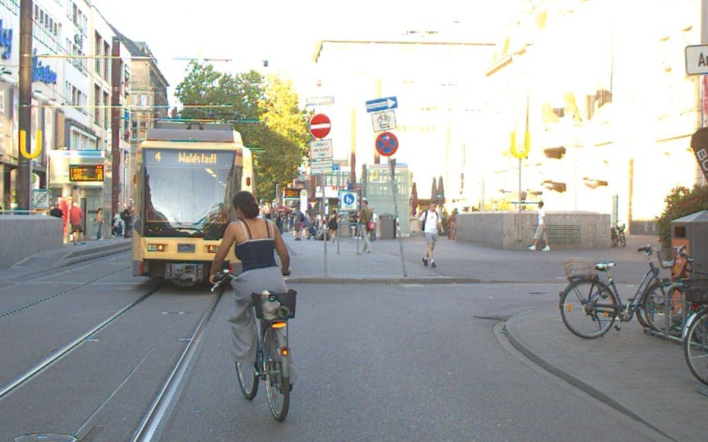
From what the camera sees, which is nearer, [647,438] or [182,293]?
[647,438]

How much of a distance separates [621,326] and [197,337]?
5495mm

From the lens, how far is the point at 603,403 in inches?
403

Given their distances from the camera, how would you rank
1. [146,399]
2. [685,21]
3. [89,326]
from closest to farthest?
[146,399], [89,326], [685,21]

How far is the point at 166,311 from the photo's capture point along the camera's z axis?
63.2ft

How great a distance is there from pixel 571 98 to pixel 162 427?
7318 centimetres

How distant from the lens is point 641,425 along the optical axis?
31.1 feet

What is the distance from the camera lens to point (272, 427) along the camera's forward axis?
861cm

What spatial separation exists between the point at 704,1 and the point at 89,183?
4104 cm

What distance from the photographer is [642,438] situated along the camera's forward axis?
860cm

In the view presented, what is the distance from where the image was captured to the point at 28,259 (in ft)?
120

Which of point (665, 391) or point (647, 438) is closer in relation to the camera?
point (647, 438)

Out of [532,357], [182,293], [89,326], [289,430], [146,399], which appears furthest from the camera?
[182,293]

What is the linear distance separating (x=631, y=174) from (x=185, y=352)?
2519 inches

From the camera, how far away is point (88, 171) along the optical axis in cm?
5546

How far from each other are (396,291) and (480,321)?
21.5ft

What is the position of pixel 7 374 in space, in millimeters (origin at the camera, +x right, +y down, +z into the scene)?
(-3388, 1437, 11352)

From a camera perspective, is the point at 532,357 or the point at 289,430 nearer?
the point at 289,430

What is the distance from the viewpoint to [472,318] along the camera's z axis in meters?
18.3

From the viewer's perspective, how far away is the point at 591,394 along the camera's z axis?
10722 mm

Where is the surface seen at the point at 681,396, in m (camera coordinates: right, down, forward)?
(2.87, 1.46, 10.28)

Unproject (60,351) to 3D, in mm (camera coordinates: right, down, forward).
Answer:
(-3380, 1438, 13376)

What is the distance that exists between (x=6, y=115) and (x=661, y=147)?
39.7m
